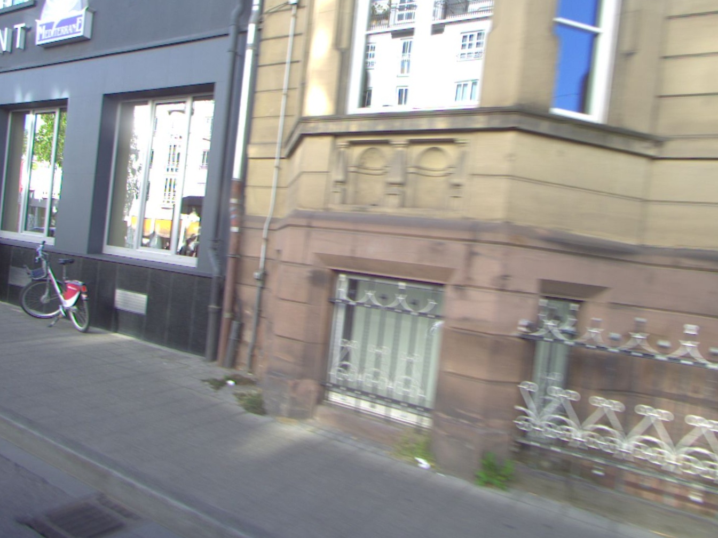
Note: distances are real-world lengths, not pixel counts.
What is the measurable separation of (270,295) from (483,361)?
9.23 feet

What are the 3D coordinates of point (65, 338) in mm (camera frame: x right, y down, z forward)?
(-3829, 875, 6860)

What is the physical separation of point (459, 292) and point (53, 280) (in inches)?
253

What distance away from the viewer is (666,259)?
159 inches

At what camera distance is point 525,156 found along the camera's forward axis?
12.7ft

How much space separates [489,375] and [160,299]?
4.89m

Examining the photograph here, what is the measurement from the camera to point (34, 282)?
25.3ft

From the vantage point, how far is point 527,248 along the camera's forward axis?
3.82 meters

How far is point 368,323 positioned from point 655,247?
9.02 feet

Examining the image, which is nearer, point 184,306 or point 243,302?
point 243,302

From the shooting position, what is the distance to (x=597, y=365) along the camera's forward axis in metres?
4.01

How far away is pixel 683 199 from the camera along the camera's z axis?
13.4 feet

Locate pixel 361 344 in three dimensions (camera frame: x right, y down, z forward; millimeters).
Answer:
(26, 769, 5516)

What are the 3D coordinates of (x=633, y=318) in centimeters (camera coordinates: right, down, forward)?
(213, 37, 409)

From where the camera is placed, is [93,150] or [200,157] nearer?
[93,150]

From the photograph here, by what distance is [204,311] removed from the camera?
6.60 meters

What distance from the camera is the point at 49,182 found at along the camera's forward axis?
29.8 feet

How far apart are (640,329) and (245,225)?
4233 mm

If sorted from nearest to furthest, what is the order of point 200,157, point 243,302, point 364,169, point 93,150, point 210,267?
1. point 364,169
2. point 243,302
3. point 210,267
4. point 93,150
5. point 200,157

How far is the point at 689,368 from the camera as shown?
3.33 m

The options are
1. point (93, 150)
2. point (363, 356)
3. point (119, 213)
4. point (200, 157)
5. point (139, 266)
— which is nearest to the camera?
point (363, 356)

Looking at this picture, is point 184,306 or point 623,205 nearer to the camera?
point 623,205

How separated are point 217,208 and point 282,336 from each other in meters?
2.35
